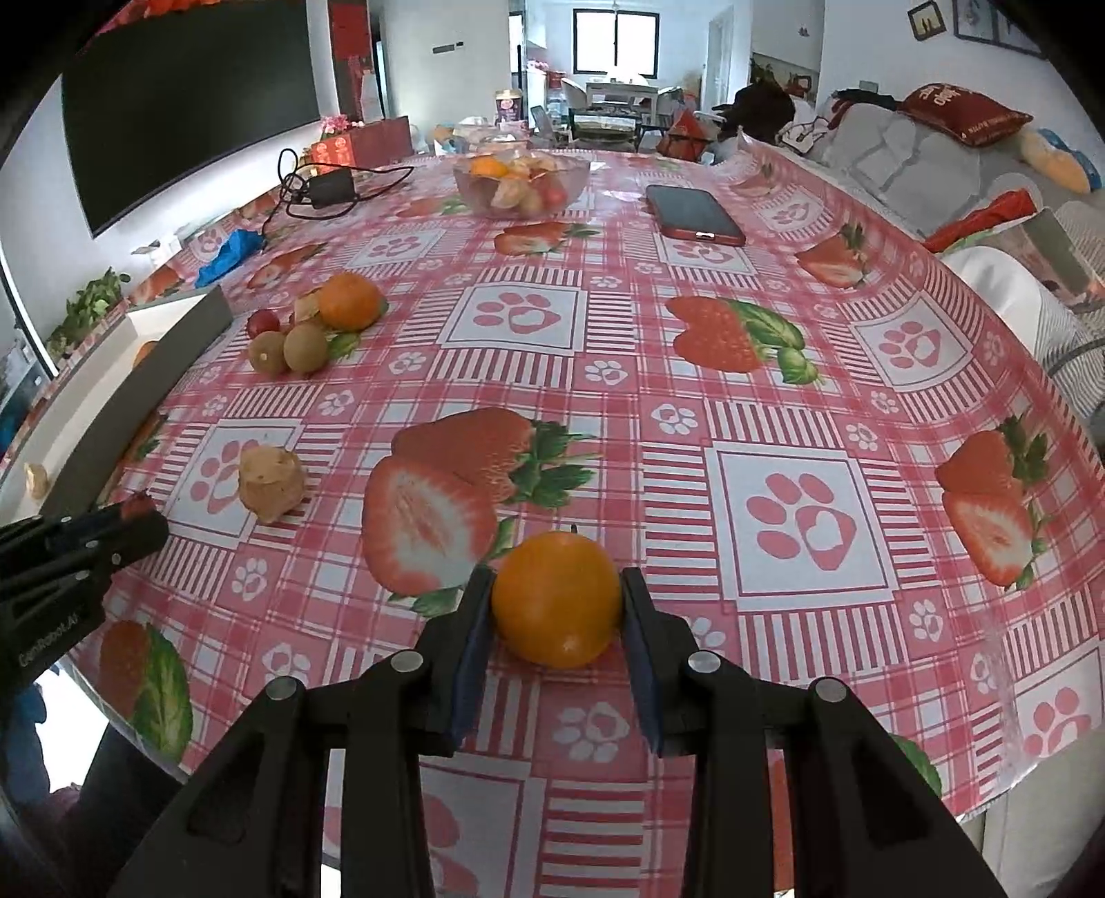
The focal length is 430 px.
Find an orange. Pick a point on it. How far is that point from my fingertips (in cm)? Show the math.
Where the fingertips would meet: pixel (560, 588), depth ≈ 12.9 cm
Orange: pixel (556, 608), depth ≈ 9.4 cm
Forward = object depth − fingertip depth = 9.4 − 12.9 = -3.5 cm
Right of the fingertips ≈ -0.1 cm
Down from the fingertips ≈ -0.5 cm
Total distance = √(forward² + right² + down²) = √((-3.5)² + (-0.1)² + (-0.5)²) = 3.5 cm
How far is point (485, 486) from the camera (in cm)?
15.2
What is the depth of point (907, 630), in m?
0.107
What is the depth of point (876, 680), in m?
0.099
